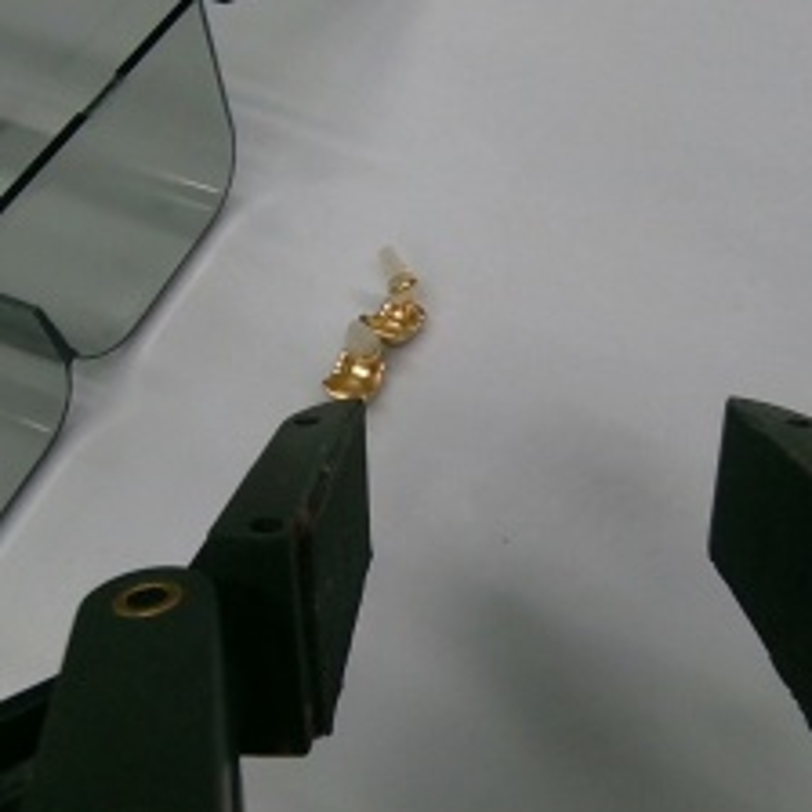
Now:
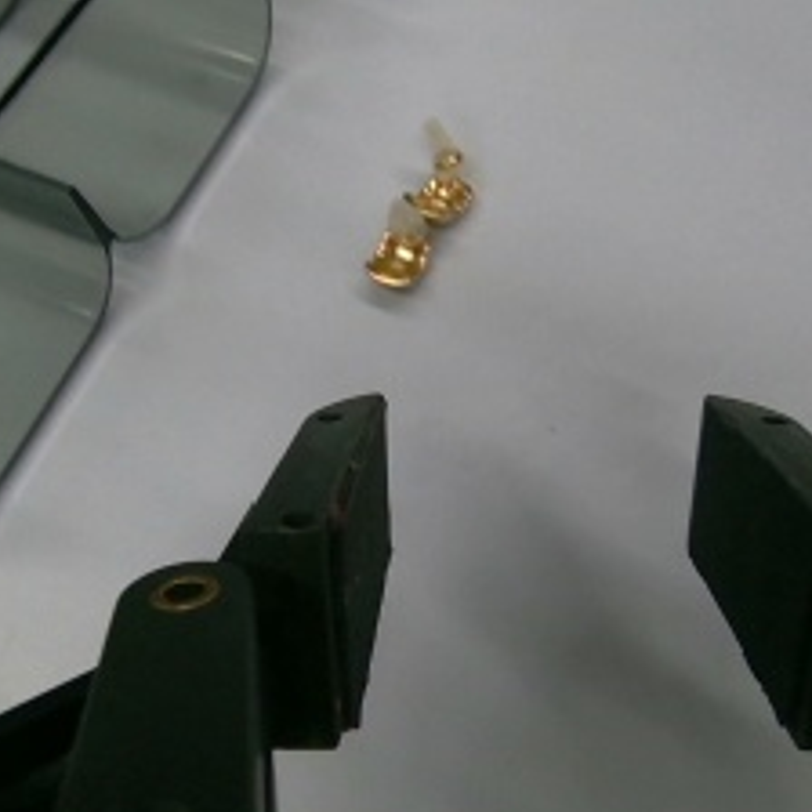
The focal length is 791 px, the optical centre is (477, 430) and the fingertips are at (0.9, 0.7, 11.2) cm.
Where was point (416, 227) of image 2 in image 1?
[371, 346]
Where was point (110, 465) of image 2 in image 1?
[59, 582]
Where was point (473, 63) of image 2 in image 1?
[425, 196]
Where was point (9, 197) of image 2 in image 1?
out of view
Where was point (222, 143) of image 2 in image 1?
[184, 267]
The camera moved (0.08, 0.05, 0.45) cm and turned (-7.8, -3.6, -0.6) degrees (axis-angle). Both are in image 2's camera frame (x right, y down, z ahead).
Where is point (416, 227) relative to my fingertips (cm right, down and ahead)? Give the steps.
Match in image 1: (371, 346)
Lens distortion: small
Corrected for the turn = (371, 346) rotated by (7.8, 3.6, 0.6) degrees = (421, 235)
Parallax in y = 235 − 227 = 8 px, too small to triangulate
Depth by eye ≈ 14.8 cm
Right of the camera = (x − centre x) × depth ÷ focal length = (416 − 477) × 14.8 ÷ 791 = -1.1 cm
Down from the camera = (y − centre y) × depth ÷ focal length = (227 − 430) × 14.8 ÷ 791 = -3.8 cm
Offset = (right, down, depth) − fingertips = (-1.1, -3.8, 14.8) − (0.9, 0.7, 11.2) = (-2.0, -4.5, 3.6) cm
Between the fingers? no
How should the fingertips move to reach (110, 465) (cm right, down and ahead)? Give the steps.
Match in image 1: (59, 582)
Lens distortion: small
Corrected for the turn = (59, 582) rotated by (7.8, 3.6, 0.6) degrees = (126, 466)
Parallax in x = 126 − 110 = 16 px
Pixels from centre = 126 − 477 = -351 px
Depth = (focal length × move right − pixels from centre × move ahead) ÷ parallax = (791 × 0.08 − (-351) × 0.45) ÷ 16 = (63.28 − (-157.95)) ÷ 16 = 221.23 ÷ 16 = 13.8 cm
Right of the camera = (x − centre x) × depth ÷ focal length = (110 − 477) × 13.8 ÷ 791 = -6.4 cm
Down from the camera = (y − centre y) × depth ÷ focal length = (465 − 430) × 13.8 ÷ 791 = 0.6 cm
Offset = (right, down, depth) − fingertips = (-6.4, 0.6, 13.8) − (0.9, 0.7, 11.2) = (-7.3, -0.1, 2.6) cm
Between the fingers? no
